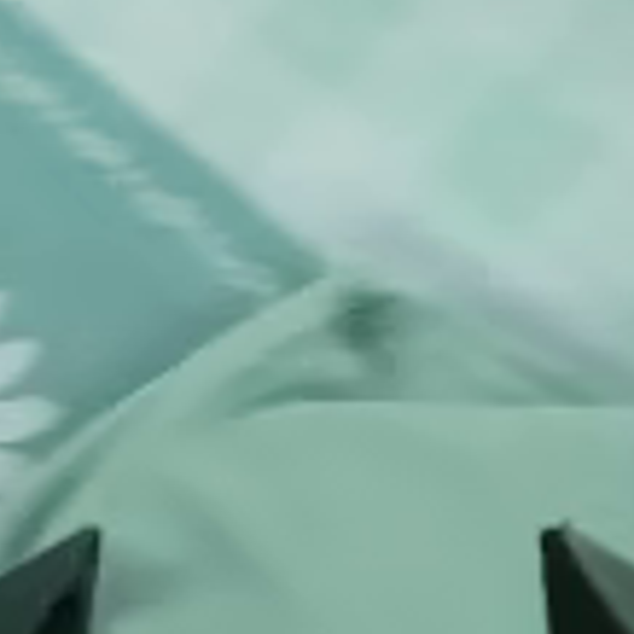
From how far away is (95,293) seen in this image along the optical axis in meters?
0.380

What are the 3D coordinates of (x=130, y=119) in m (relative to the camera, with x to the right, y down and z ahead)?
(-0.055, -0.059, 0.394)

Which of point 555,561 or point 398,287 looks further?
point 398,287

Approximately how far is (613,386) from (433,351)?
0.158 feet

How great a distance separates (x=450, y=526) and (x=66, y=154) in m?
0.157

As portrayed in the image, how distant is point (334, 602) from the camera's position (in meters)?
0.344

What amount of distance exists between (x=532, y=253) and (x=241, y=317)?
82 millimetres

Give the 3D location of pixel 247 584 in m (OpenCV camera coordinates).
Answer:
(-0.018, 0.070, 0.349)

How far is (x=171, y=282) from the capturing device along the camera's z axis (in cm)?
37.7

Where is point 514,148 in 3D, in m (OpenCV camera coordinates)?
(0.055, -0.047, 0.373)

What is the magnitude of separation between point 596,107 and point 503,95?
0.026m

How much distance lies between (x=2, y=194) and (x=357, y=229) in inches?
4.20

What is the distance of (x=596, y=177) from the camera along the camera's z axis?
14.44 inches

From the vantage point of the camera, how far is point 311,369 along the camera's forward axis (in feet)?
1.186

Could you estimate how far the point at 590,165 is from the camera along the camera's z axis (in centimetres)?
36.8

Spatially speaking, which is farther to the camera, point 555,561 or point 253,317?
point 253,317

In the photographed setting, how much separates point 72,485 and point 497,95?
0.527 feet

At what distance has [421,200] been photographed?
1.224 ft

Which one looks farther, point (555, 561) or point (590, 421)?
point (590, 421)

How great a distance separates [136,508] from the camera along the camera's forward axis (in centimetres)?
35.6

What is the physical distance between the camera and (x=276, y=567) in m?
0.348
